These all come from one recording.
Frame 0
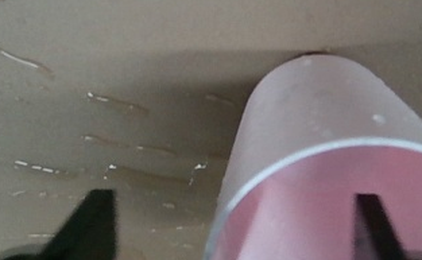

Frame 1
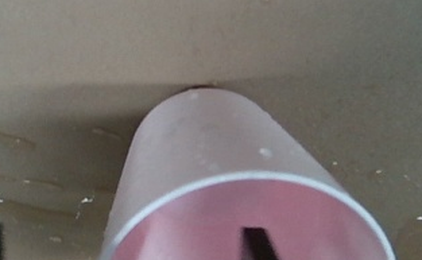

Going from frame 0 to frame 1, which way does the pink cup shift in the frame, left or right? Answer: left
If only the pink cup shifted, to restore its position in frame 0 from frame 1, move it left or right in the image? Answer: right
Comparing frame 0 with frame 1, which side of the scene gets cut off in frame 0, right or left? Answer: right
